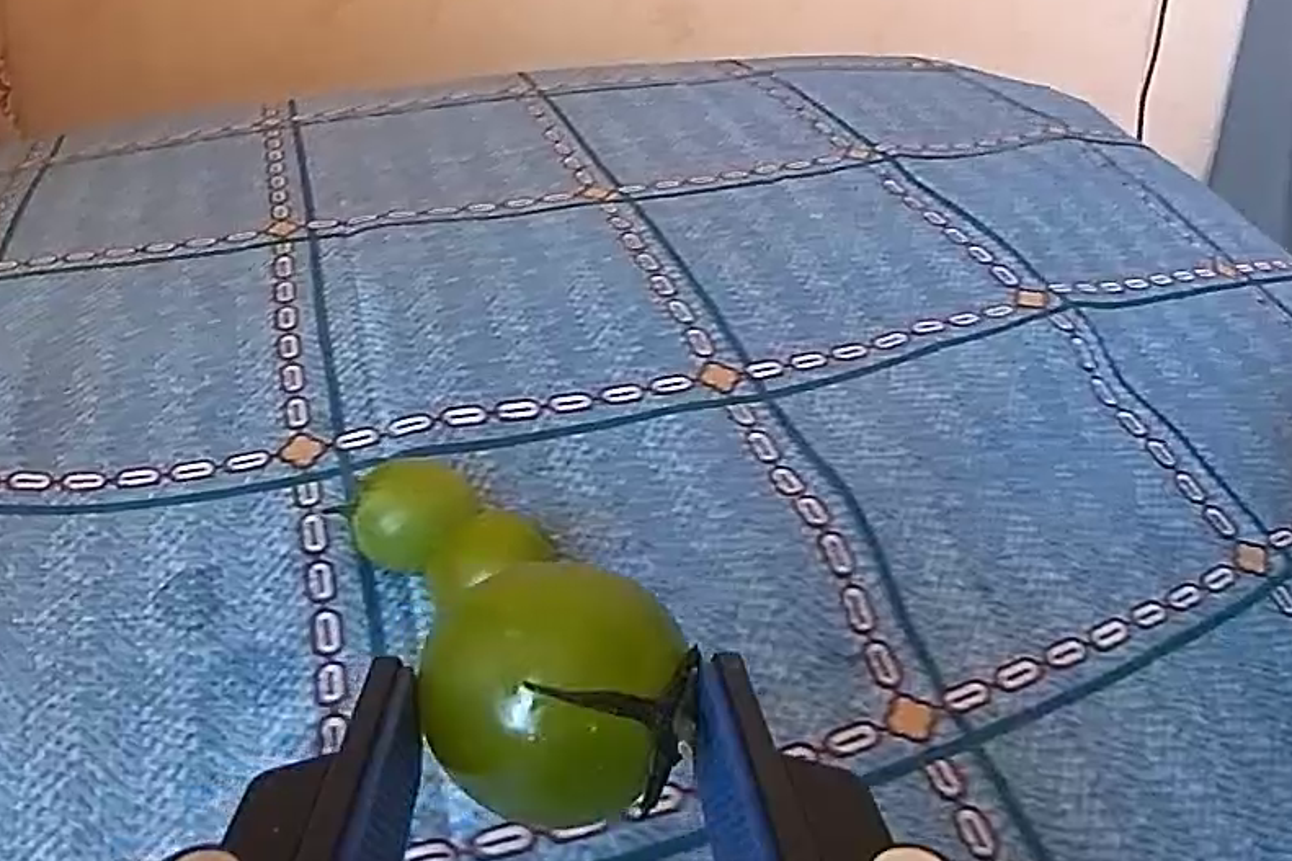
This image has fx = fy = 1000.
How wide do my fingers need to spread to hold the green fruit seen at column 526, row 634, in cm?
2.9
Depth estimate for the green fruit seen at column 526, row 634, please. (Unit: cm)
11.4
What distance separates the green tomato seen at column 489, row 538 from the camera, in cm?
22.3
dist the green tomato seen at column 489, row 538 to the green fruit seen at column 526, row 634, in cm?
11.0
